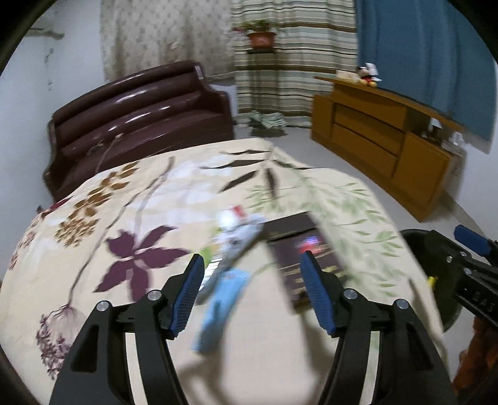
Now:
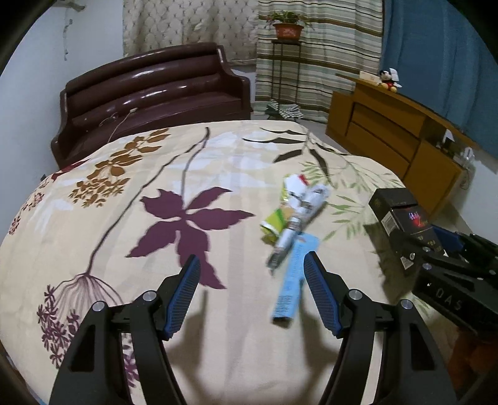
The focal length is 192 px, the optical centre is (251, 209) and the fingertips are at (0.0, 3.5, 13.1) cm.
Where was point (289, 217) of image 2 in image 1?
[213, 256]
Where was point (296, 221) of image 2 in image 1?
[219, 259]
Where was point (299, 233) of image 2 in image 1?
[226, 269]
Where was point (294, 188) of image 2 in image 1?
[226, 222]
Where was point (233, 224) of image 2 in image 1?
[171, 263]
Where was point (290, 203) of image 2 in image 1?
[218, 240]
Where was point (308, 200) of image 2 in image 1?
[236, 234]
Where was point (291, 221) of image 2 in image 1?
[213, 261]
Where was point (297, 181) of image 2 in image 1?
[230, 214]
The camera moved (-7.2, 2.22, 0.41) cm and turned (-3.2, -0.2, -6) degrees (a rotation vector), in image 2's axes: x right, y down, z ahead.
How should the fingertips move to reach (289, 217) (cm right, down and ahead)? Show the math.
In image 1: (213, 256)
Lens distortion: small
With the camera's turn undone = (213, 256) rotated by (3.2, 0.2, 6) degrees = (210, 241)
Parallax in x = 210 − 289 = -79 px
Pixels from centre = 210 − 251 = -41 px
Depth = (focal length × move right − pixels from centre × move ahead) / parallax = (192 × (-7.2) − (-41) × 0.41) / (-79) = (-1382.4 − (-16.81)) / (-79) = -1365.59 / (-79) = 17.3 cm
Right of the camera = (x − centre x) × depth / focal length = (289 − 251) × 17.3 / 192 = 3.4 cm
Down from the camera = (y − centre y) × depth / focal length = (217 − 209) × 17.3 / 192 = 0.7 cm
Offset = (right, down, depth) − fingertips = (3.4, 0.7, 17.3) − (0.0, 3.5, 13.1) = (3.4, -2.8, 4.2) cm
Between the fingers? no
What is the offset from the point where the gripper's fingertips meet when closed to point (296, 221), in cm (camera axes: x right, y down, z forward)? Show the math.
In image 1: (219, 259)
Lens distortion: small
With the camera's turn undone = (219, 259) rotated by (3.2, 0.2, 6) degrees = (216, 244)
Parallax in x = 216 − 296 = -80 px
Pixels from centre = 216 − 251 = -35 px
Depth = (focal length × move right − pixels from centre × move ahead) / parallax = (192 × (-7.2) − (-35) × 0.41) / (-80) = (-1382.4 − (-14.35)) / (-80) = -1368.05 / (-80) = 17.1 cm
Right of the camera = (x − centre x) × depth / focal length = (296 − 251) × 17.1 / 192 = 4.0 cm
Down from the camera = (y − centre y) × depth / focal length = (221 − 209) × 17.1 / 192 = 1.1 cm
Offset = (right, down, depth) − fingertips = (4.0, 1.1, 17.1) − (0.0, 3.5, 13.1) = (4.0, -2.4, 4.0) cm
Between the fingers? no
